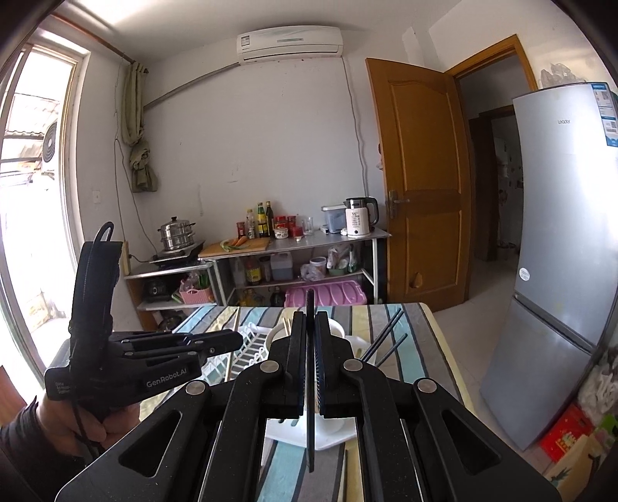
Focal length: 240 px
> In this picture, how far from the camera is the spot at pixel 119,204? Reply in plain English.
The distance from the camera to the spot at pixel 119,204 is 1.29 metres.
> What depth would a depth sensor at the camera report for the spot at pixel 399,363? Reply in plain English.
The camera sees the spot at pixel 399,363 at a depth of 0.43 metres.
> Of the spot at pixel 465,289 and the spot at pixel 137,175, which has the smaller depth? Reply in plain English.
From the camera's viewpoint, the closer of the spot at pixel 465,289 and the spot at pixel 137,175 is the spot at pixel 137,175.
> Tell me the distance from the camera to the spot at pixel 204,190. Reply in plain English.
Along the camera's viewing axis, the spot at pixel 204,190 is 1.71 metres out.
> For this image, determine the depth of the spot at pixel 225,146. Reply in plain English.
Measured from the camera, the spot at pixel 225,146 is 1.63 metres away.
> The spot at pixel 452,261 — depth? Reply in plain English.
The spot at pixel 452,261 appears at a camera distance of 1.64 metres.
